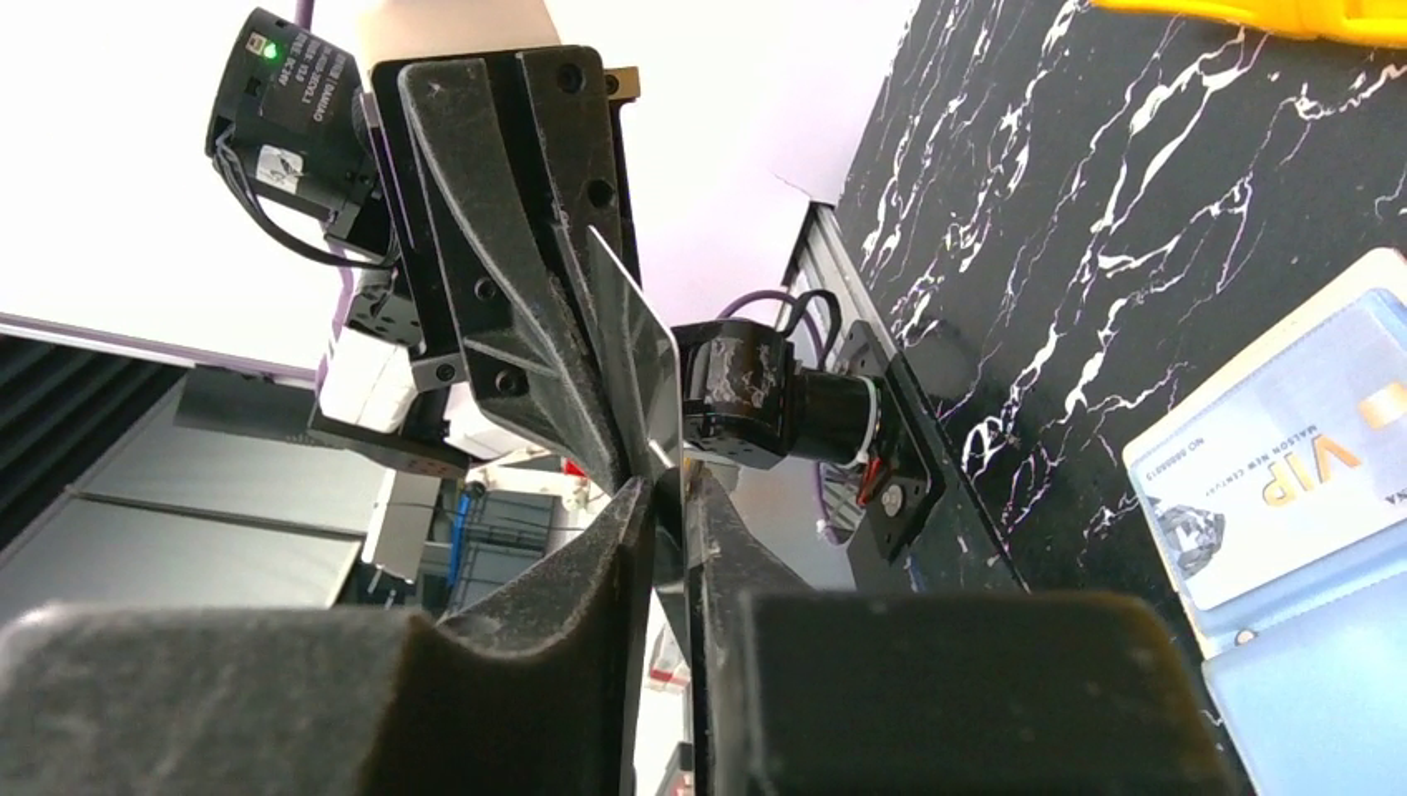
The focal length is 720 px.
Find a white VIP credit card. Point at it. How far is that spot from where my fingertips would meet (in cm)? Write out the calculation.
Where the fingertips would meet: pixel (666, 490), depth: about 14.9 cm
White VIP credit card: pixel (1268, 471), depth: about 21.0 cm
Forward = object depth - fingertip depth = 21.0 - 14.9 = 6.1 cm
Right of the fingertips: about 17.4 cm
Down from the fingertips: about 0.2 cm
Distance = sqrt(forward^2 + right^2 + down^2) = sqrt(6.1^2 + 17.4^2 + 0.2^2) = 18.4 cm
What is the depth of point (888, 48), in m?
0.627
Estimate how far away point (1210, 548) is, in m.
0.224
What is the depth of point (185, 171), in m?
0.656
